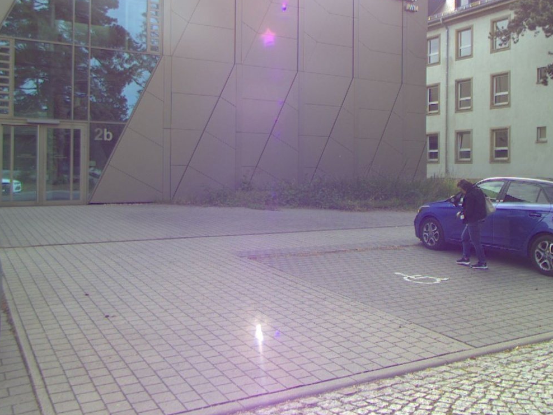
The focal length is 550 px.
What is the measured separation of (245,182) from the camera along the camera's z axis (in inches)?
798

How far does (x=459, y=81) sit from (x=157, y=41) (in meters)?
27.3

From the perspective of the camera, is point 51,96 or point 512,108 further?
point 51,96

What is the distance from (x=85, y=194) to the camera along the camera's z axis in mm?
17775

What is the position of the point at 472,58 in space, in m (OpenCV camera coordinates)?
(13.29, -9.73, 36.83)

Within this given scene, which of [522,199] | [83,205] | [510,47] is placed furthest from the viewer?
[510,47]

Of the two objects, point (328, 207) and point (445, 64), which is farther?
point (445, 64)

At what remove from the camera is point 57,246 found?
957 cm

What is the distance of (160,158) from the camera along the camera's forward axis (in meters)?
18.9

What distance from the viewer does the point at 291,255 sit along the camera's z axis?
950 centimetres

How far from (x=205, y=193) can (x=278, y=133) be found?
419 centimetres

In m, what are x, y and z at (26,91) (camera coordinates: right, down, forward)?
(-17.36, -7.81, 37.82)

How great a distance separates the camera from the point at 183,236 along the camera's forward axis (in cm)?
1104

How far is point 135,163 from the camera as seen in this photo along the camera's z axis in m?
18.4

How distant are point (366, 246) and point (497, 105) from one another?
28.6 metres

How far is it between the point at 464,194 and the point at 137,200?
11.6 metres

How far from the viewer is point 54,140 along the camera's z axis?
38798 millimetres

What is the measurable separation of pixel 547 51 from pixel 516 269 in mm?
28111

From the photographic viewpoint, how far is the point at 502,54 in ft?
114

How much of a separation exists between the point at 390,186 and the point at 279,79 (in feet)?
19.1

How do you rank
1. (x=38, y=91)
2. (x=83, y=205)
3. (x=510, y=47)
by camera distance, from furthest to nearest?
1. (x=38, y=91)
2. (x=510, y=47)
3. (x=83, y=205)

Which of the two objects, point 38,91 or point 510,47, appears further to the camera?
point 38,91

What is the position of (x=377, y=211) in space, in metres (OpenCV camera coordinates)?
(3.01, 0.09, 16.48)
